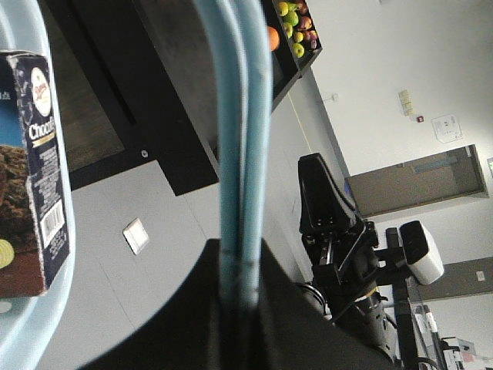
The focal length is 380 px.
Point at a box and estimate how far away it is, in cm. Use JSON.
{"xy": [33, 216], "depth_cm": 18.8}
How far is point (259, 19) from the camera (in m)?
0.076
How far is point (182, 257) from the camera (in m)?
1.709
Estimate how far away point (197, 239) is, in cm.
186.1
